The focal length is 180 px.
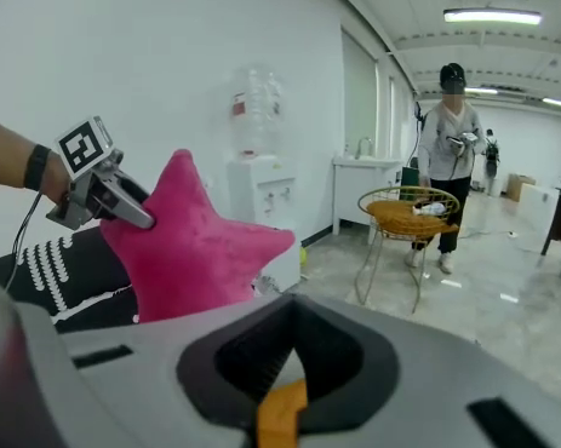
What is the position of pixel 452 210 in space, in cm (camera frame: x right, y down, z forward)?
(82.3, -5.1, 66.1)

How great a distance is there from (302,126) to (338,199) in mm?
789

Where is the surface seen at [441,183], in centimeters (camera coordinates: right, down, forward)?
(113.6, -27.0, 99.1)

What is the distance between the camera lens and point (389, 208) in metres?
0.899

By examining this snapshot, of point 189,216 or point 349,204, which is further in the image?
point 349,204

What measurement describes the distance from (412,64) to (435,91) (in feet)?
5.323

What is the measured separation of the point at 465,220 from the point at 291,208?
101.32 inches

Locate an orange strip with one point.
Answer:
[279,431]

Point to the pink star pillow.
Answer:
[192, 242]

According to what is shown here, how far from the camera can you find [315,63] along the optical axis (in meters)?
1.182

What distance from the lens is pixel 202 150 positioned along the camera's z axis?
2.908 ft

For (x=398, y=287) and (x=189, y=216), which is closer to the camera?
(x=189, y=216)

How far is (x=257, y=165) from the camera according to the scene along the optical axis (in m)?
0.793

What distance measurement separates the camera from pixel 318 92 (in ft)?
4.220

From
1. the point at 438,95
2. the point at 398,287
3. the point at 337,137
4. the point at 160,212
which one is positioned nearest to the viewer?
the point at 160,212

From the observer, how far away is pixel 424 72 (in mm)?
2571

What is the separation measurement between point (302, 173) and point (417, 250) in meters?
1.088

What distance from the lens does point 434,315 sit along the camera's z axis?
2.529 ft

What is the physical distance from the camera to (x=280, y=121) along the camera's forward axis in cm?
84.5
